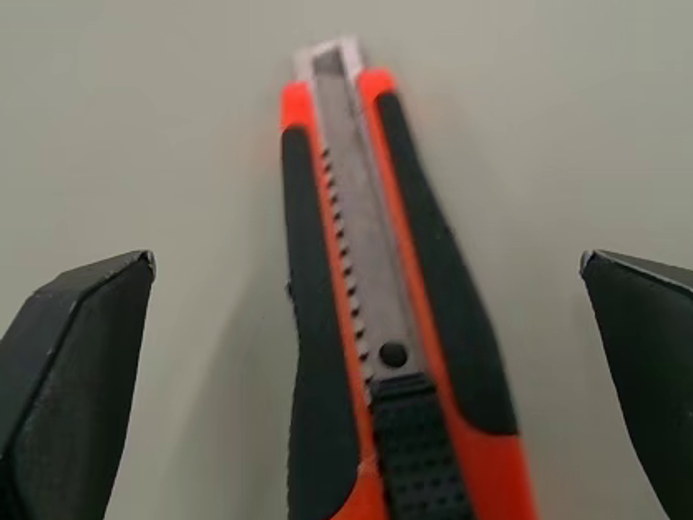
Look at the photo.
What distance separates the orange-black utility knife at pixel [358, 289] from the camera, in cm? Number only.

12.7

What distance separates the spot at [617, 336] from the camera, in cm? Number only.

9.5

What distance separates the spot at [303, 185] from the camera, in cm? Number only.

14.5

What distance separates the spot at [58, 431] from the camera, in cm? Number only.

6.6

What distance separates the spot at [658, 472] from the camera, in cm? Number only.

8.4

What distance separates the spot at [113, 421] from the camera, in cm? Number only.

8.2

